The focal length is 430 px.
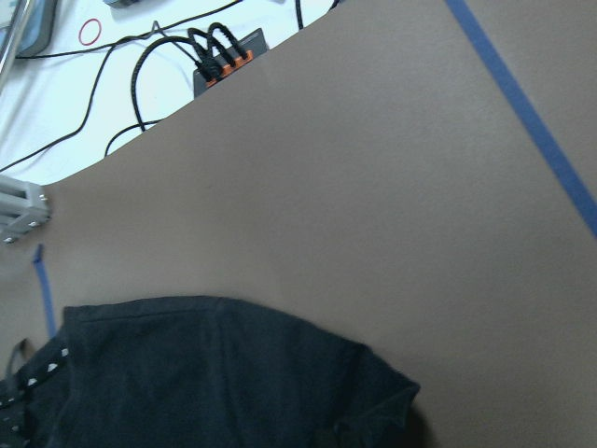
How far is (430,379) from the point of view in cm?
24.8

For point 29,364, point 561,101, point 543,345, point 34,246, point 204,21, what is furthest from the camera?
point 204,21

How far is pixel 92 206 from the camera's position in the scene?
0.378m

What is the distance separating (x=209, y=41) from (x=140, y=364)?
282 mm

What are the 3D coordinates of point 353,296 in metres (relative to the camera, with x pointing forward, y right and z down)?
(0.275, 0.034, 0.047)

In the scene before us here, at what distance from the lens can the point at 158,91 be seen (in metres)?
0.524

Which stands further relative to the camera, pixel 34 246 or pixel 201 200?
pixel 34 246

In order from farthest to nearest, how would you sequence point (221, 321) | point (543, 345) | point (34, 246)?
point (34, 246) > point (221, 321) > point (543, 345)

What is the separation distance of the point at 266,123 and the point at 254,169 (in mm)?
37

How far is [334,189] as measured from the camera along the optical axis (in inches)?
11.62

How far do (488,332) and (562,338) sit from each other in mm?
36

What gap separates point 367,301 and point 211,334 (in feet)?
0.369

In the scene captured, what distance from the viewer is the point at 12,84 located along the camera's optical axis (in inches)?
25.37

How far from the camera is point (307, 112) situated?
1.035 feet

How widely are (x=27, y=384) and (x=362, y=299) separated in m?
0.287

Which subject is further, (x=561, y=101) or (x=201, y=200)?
(x=201, y=200)

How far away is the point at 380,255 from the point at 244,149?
5.23 inches

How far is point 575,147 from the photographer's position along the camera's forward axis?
24.3cm

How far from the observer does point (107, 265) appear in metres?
0.359

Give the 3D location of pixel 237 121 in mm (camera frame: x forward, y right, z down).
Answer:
(338, -49, -79)

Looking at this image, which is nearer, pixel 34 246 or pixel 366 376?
pixel 366 376

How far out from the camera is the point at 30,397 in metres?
0.357

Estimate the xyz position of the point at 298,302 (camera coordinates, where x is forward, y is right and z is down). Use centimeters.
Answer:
(28.8, -0.1, 5.4)
